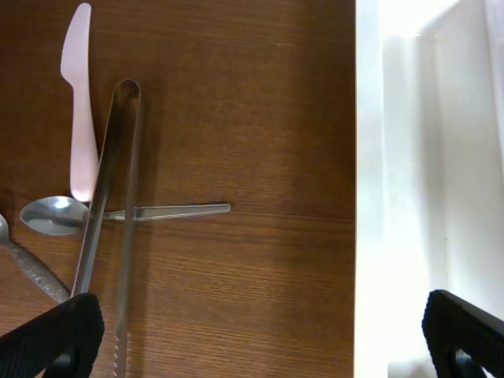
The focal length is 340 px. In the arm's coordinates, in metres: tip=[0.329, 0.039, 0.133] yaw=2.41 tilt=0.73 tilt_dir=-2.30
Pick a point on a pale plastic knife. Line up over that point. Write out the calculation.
Pale plastic knife: at (74, 51)
Where the gripper would land: (265, 295)
Offset right in the picture: about -0.158 m
Offset up in the picture: about 0.190 m
Picture right, in the arm's axes = (cos(yaw), sin(yaw)) = (cos(2.41), sin(2.41)) = (-0.744, 0.668)
Picture up, in the arm's axes = (-sin(yaw), cos(yaw)) = (-0.668, -0.744)
Move = offset right * picture right + offset up * picture up = -0.158 * (-0.744, 0.668) + 0.190 * (-0.668, -0.744) = (-0.009, -0.247) m
Goal = tip + move = (0.329, 0.039) + (-0.009, -0.247) = (0.320, -0.208) m
Length of the move = sqrt((-0.009)^2 + (-0.247)^2) = 0.247 m
Lined up before moving (within 0.02 m)? 0.247 >= 0.02, so no
